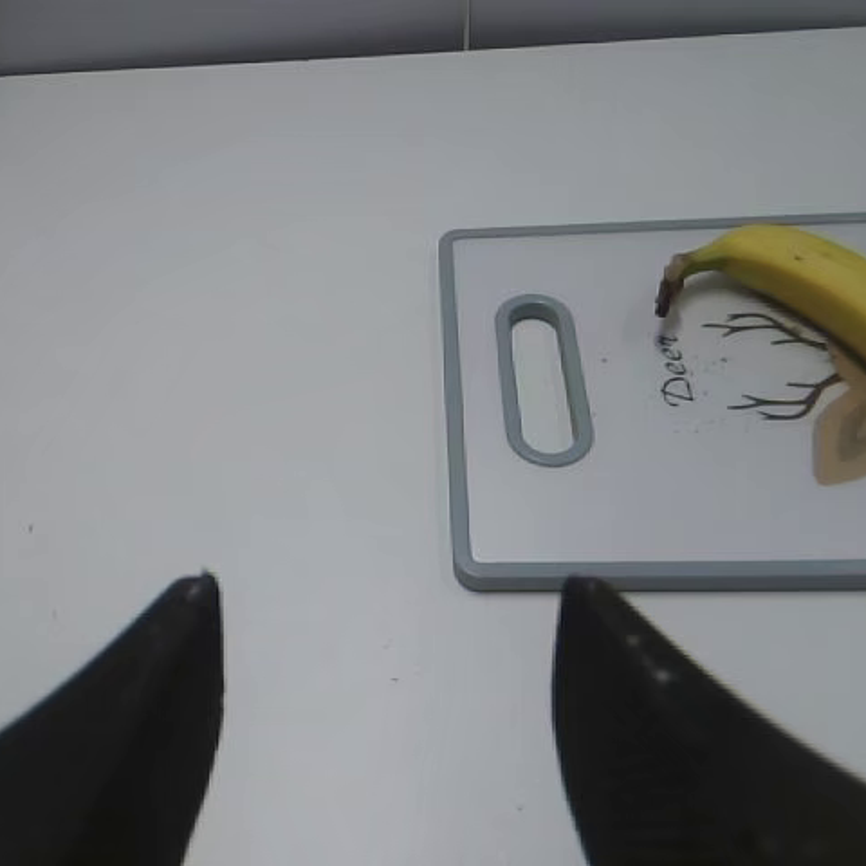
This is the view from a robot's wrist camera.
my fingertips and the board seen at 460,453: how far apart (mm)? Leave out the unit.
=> 294
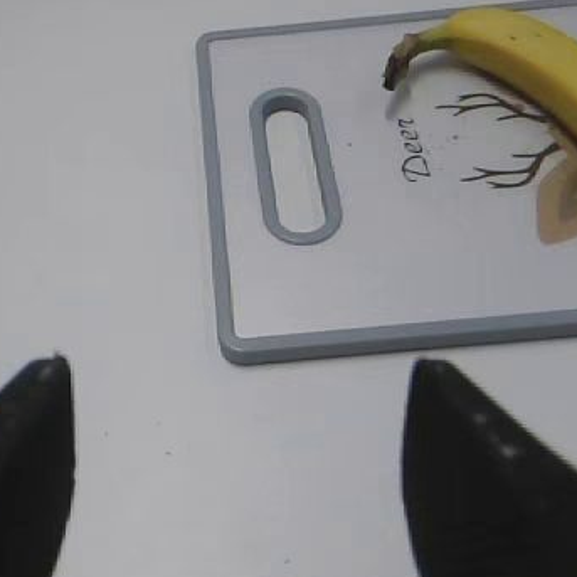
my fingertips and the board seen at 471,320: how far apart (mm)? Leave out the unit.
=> 278
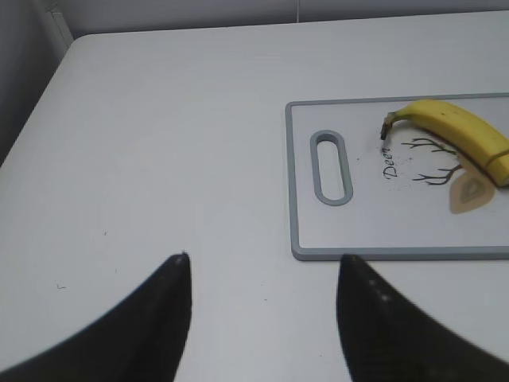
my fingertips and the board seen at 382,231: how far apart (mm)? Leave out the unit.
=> 288
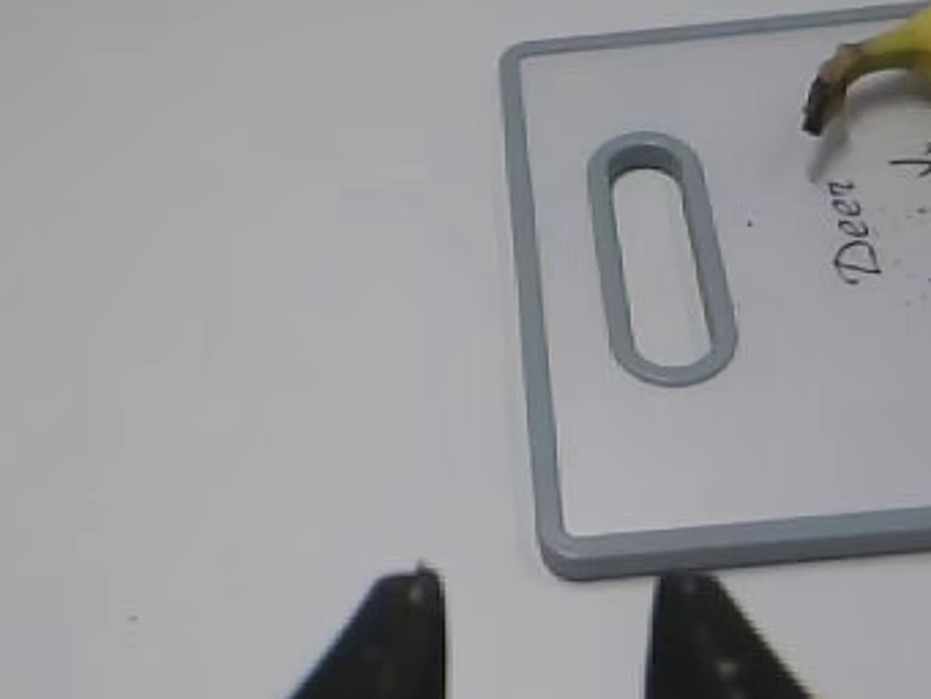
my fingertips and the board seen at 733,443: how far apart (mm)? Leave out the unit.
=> 279
